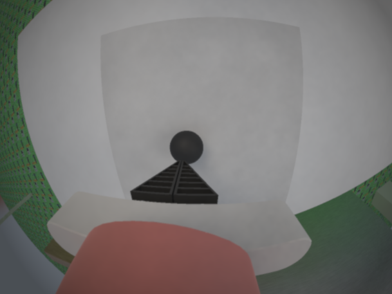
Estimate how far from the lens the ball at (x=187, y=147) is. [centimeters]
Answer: 16.9 cm
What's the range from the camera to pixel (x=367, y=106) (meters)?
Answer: 0.171 m
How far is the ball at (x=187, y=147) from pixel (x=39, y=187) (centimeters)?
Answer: 196.7 cm
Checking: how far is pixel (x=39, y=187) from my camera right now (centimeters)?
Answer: 111.1 cm
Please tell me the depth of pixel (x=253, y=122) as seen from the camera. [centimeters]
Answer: 19.5 cm
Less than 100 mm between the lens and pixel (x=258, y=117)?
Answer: No
